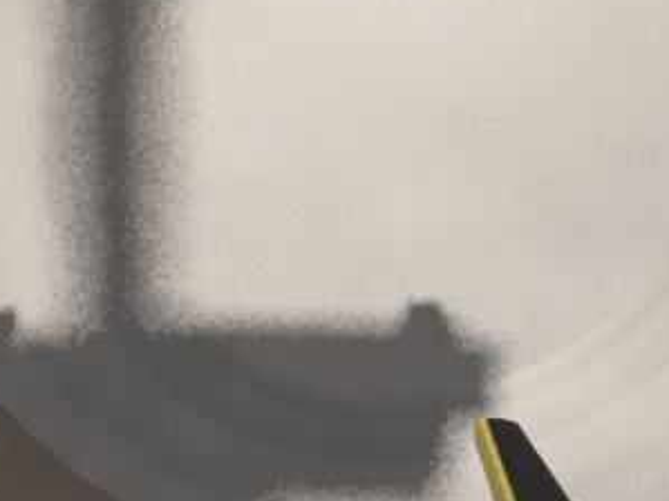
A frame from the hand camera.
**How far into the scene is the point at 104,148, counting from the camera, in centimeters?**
15.7

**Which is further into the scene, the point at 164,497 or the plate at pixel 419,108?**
point at 164,497

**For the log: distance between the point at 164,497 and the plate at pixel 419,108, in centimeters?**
9.7

